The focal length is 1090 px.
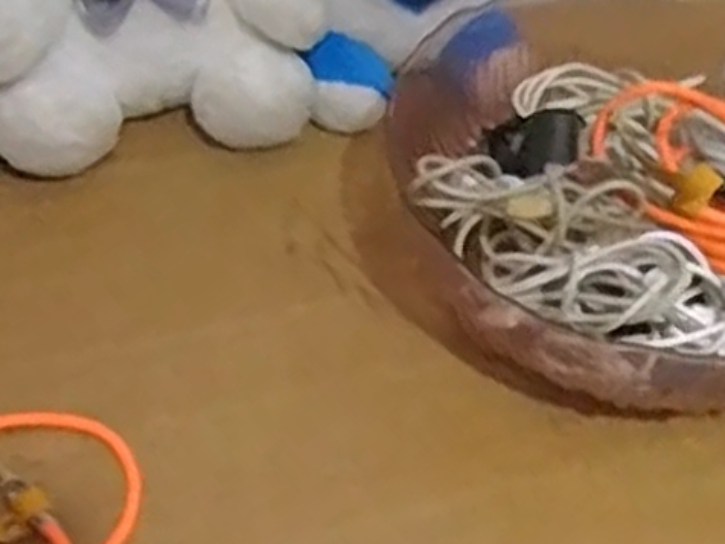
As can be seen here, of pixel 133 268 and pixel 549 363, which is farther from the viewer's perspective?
pixel 133 268

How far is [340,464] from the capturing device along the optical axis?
486 mm

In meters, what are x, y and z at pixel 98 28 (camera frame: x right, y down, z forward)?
(-0.136, -0.125, 0.553)

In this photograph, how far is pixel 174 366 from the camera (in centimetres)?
52.0

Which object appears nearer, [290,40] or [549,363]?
[549,363]

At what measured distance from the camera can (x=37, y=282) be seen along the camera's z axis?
553 millimetres

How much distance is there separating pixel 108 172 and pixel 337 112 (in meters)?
0.13

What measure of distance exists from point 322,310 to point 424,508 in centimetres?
11.7

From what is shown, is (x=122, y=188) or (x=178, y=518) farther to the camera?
(x=122, y=188)

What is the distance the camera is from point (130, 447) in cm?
48.9

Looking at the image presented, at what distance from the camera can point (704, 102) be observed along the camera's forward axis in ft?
1.68

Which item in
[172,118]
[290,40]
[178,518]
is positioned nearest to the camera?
[178,518]

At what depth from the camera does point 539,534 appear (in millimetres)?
465

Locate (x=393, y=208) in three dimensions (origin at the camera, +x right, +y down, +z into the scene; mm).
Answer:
(16, -34, 574)

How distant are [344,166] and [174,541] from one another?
9.13 inches

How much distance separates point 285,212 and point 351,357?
0.10 m

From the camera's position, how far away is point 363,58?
61.3 cm

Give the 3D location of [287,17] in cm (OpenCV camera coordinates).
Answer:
(-3.9, -13.0, 54.9)

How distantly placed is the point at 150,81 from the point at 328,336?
0.18 m

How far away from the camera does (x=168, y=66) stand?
0.58 m

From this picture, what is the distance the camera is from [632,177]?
46.9 centimetres

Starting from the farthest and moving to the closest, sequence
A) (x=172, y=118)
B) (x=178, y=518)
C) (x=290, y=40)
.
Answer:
(x=172, y=118) > (x=290, y=40) > (x=178, y=518)

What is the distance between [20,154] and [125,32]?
0.08 metres
